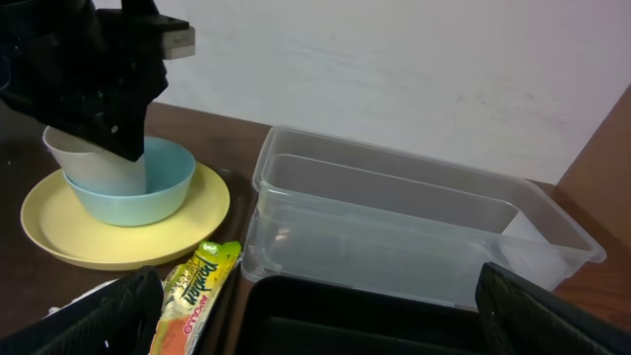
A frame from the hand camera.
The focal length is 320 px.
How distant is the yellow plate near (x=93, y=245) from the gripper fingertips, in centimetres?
27.2 centimetres, roughly.
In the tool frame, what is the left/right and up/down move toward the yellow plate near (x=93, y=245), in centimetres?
You'd move 19.7 centimetres to the left and 10.2 centimetres down.
